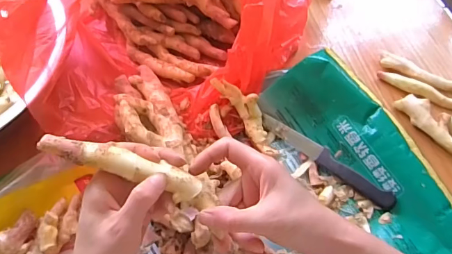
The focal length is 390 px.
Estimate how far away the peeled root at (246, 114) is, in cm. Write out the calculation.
Opposite edges: (222, 79), (275, 156)
Real size parallel to the image plane ≈ 10.8 cm
Size in pixels = √((275 - 222)² + (156 - 79)²) = 93 px
Depth = focal length × real size / size in pixels = 390 × 10.8 / 93 = 45.3 cm
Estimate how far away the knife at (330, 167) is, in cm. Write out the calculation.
Opposite edges: (262, 116), (394, 206)
Real size parallel to the image plane ≈ 18.0 cm
Size in pixels = √((394 - 262)² + (206 - 116)²) = 160 px
Depth = focal length × real size / size in pixels = 390 × 18.0 / 160 = 43.9 cm
